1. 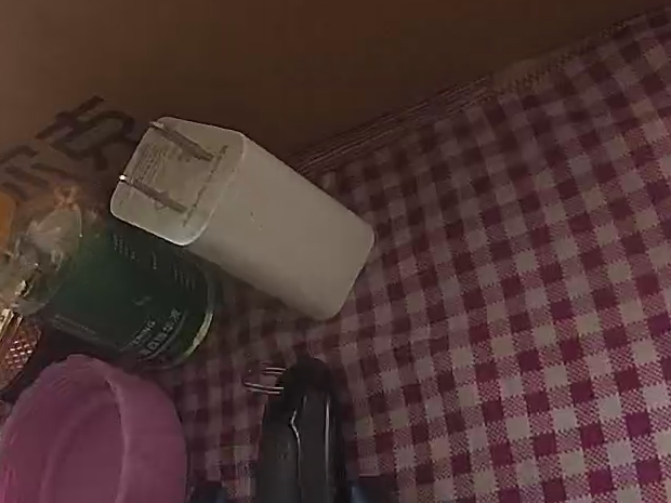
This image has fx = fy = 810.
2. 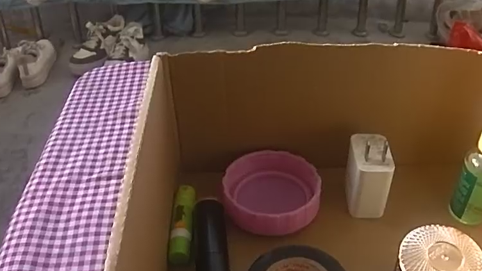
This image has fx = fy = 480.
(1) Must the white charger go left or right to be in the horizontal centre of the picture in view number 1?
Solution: Right.
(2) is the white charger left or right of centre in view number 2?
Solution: Right.
